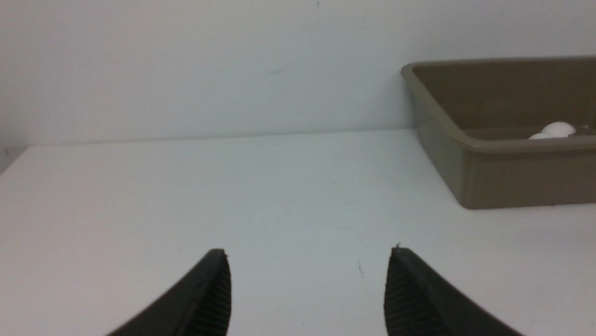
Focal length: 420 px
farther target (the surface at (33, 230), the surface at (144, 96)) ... surface at (144, 96)
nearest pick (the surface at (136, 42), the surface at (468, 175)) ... surface at (468, 175)
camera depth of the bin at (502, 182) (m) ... 0.41
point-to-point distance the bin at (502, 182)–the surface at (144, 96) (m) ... 0.44
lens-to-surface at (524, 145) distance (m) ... 0.37
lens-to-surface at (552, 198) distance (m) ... 0.43
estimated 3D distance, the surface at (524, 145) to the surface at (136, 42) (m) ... 0.44
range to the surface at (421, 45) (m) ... 0.54
